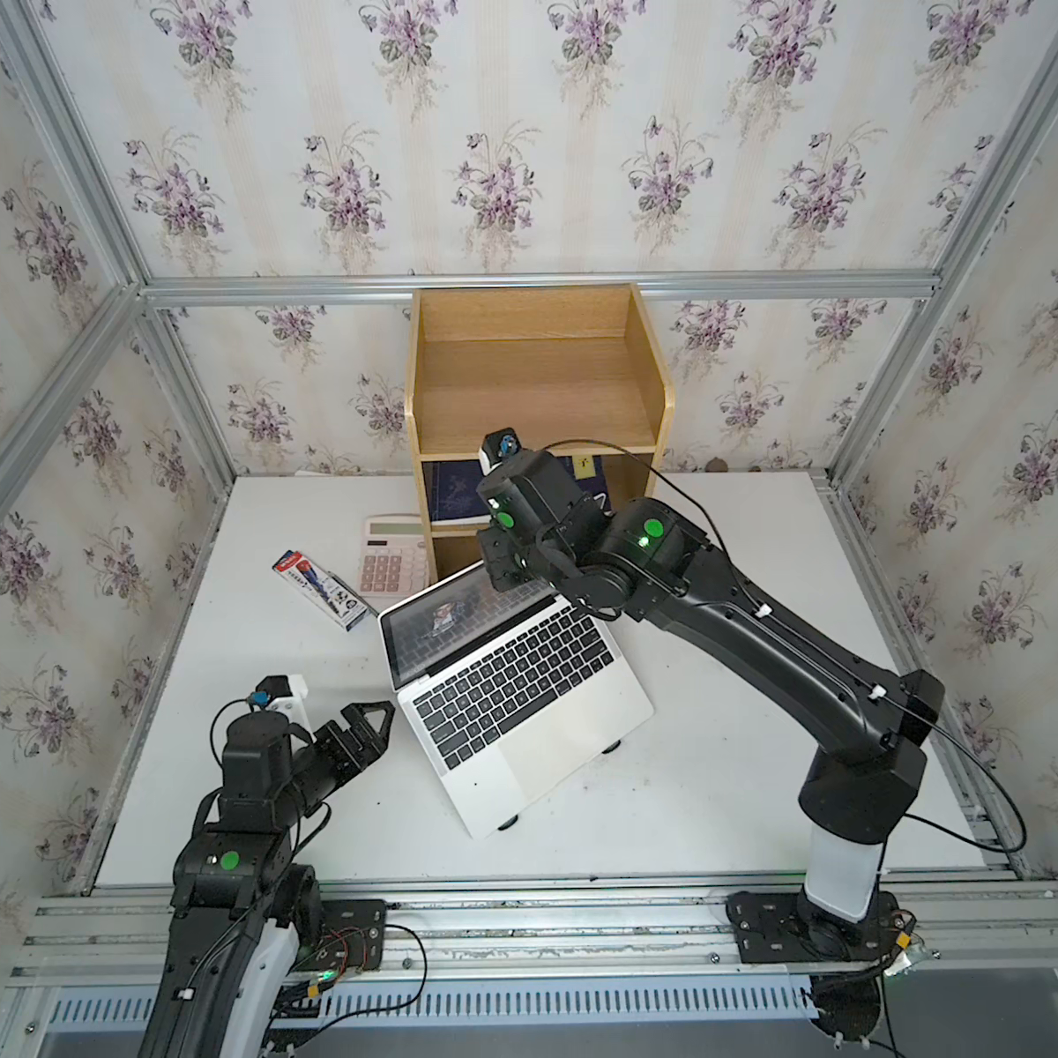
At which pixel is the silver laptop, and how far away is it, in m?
(504, 696), 0.857 m
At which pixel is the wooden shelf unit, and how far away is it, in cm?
(580, 375), 91.8 cm
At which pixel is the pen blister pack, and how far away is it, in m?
(325, 589), 1.043 m
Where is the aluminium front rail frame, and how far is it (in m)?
(653, 956), 0.739 m
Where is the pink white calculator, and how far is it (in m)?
(393, 553), 1.075 m
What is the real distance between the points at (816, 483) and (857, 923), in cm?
81.8
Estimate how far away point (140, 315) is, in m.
0.955
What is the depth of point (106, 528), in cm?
91.6
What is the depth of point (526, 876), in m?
0.805
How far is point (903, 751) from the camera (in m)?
0.429
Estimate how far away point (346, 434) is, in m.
1.188
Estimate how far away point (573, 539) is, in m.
0.500
